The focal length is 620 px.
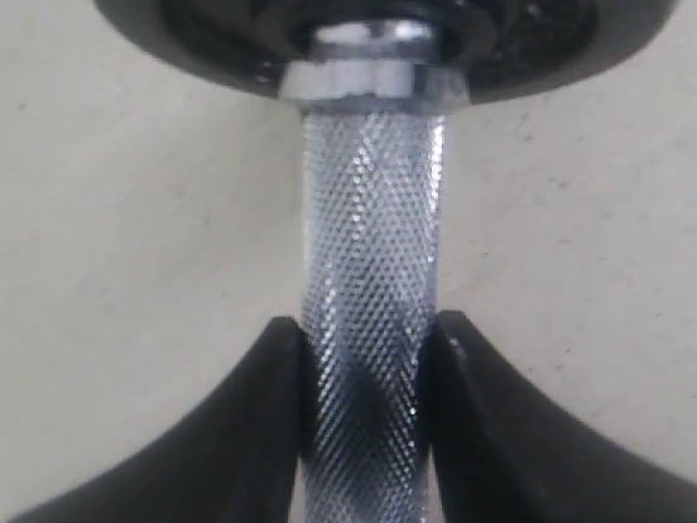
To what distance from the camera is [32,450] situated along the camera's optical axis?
165 mm

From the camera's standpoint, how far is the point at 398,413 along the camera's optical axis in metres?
0.101

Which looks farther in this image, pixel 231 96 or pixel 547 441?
pixel 231 96

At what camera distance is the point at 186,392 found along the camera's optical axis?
0.511 feet

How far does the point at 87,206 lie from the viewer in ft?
0.499

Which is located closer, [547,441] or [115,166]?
[547,441]

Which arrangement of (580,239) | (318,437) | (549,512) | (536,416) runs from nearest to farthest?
(549,512)
(536,416)
(318,437)
(580,239)

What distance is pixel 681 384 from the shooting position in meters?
0.138

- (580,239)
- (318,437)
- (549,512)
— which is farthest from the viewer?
(580,239)

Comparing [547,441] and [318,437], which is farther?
[318,437]

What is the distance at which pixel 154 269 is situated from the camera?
15.2 cm

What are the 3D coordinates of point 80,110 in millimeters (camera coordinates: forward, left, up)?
(149, 63, 36)

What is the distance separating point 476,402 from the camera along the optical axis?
86mm

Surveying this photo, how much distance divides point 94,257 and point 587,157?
4.61 inches

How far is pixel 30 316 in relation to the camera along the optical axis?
0.160 metres

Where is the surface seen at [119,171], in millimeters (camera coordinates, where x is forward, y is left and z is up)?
(149, 54, 22)

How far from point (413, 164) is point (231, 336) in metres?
0.074

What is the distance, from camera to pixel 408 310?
10.0 centimetres

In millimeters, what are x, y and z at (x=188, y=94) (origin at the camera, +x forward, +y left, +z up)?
(143, 37, 38)

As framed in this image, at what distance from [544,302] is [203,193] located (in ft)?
0.270

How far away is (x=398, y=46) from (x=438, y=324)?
0.047 m

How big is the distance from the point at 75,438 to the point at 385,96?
125 mm
